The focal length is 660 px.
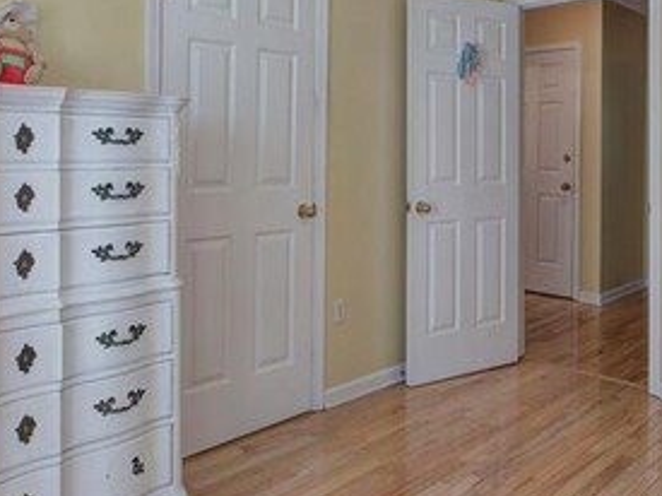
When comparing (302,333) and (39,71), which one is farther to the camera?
(302,333)

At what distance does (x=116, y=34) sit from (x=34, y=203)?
872 millimetres

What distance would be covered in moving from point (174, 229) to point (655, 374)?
95.6 inches

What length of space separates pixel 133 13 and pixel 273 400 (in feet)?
5.49

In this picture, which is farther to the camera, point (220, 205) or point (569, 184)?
point (569, 184)

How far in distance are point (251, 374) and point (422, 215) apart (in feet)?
3.68

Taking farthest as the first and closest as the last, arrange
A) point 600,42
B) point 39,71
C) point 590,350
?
point 600,42 → point 590,350 → point 39,71

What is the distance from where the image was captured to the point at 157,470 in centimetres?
201

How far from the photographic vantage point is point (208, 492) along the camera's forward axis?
96.1 inches

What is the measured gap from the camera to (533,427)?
9.42 ft

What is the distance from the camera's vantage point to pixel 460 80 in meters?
3.31

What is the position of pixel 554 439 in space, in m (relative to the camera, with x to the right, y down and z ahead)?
(0.91, 0.75, 2.75)

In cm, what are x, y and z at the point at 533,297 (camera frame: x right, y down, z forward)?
(161, 36, 521)

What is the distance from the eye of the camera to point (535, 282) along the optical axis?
209 inches

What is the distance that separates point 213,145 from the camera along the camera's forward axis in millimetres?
2593

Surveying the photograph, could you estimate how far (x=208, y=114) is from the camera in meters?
2.56

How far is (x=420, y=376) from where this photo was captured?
339 centimetres

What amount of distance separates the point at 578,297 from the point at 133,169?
4.08 m

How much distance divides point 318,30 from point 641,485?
7.14ft

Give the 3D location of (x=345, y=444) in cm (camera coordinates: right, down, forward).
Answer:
(7, 76, 277)

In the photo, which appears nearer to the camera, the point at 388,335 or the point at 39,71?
the point at 39,71

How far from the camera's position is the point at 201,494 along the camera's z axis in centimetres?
243

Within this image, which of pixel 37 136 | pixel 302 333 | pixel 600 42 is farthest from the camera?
pixel 600 42
